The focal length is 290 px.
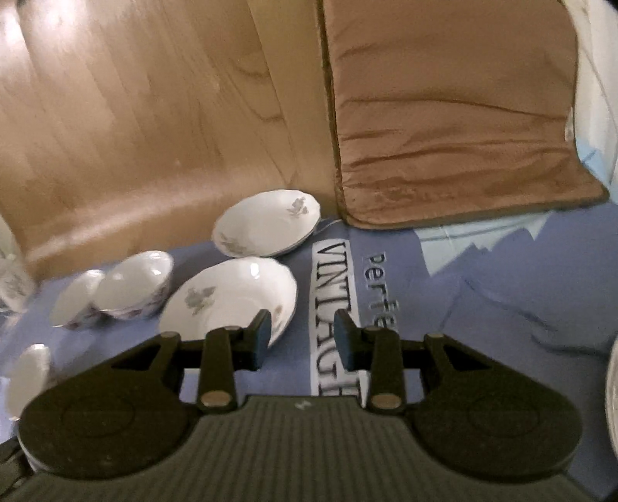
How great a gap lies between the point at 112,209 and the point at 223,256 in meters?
0.229

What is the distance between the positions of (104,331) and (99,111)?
0.269 metres

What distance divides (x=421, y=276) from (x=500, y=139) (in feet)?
0.727

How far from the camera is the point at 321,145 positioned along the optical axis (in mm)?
302

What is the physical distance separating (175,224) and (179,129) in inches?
4.91

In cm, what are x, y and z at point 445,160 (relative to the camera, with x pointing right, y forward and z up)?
(15.6, 27.8, 10.1)

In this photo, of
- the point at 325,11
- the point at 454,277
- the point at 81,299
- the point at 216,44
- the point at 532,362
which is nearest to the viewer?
the point at 532,362

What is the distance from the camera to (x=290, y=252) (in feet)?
0.856

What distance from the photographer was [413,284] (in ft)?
0.629

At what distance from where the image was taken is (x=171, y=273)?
232mm

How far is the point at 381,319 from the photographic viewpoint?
178 millimetres

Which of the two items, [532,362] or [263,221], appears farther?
[263,221]

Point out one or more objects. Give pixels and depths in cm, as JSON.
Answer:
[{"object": "brown cushion", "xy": [455, 116], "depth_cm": 25.4}]

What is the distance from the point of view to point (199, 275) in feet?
0.771

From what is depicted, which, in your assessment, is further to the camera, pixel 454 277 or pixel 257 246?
pixel 257 246

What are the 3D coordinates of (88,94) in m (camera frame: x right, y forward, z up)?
(-0.277, 0.244, 0.201)

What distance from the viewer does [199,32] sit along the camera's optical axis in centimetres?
21.5

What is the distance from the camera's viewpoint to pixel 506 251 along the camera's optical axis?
17.6 centimetres
